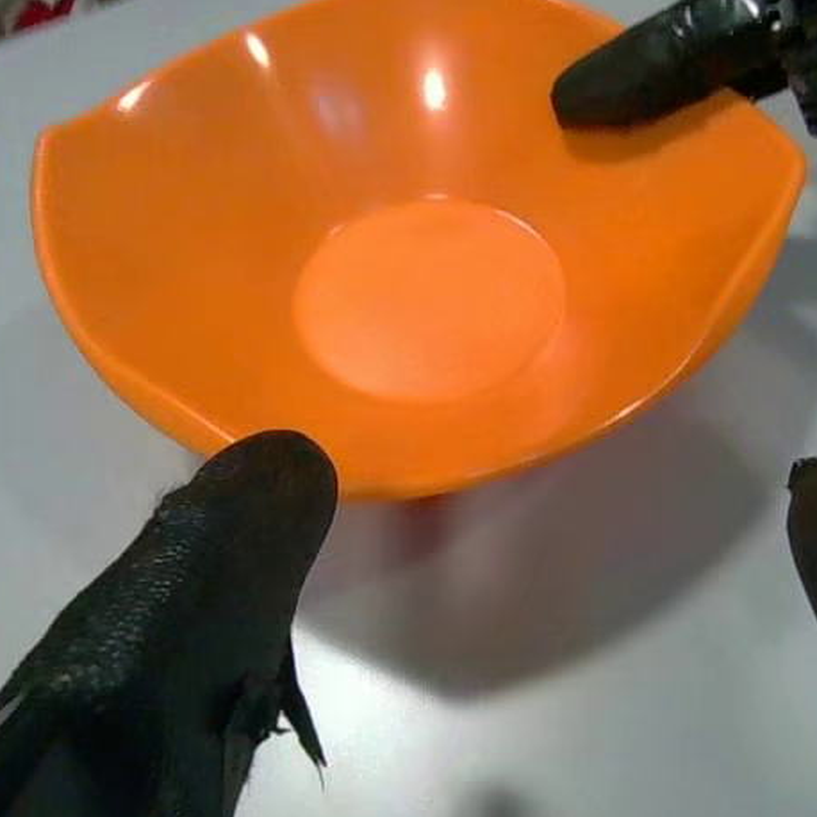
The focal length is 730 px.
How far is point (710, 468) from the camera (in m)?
0.202
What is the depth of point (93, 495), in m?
0.217
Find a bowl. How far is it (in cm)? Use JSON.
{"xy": [421, 250], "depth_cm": 25.3}
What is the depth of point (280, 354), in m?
0.219
